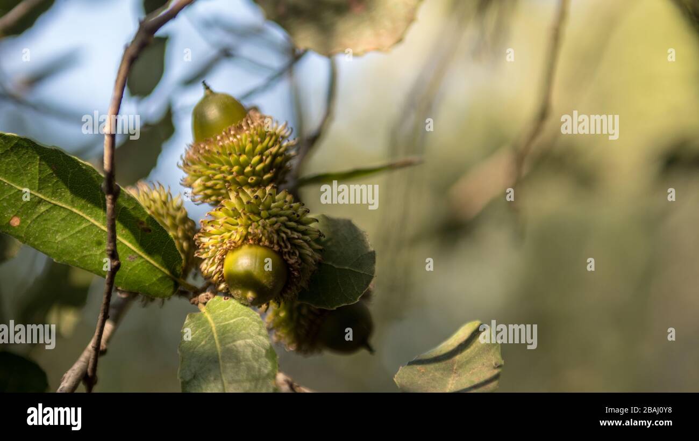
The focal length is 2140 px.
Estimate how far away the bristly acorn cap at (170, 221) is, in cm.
59.7
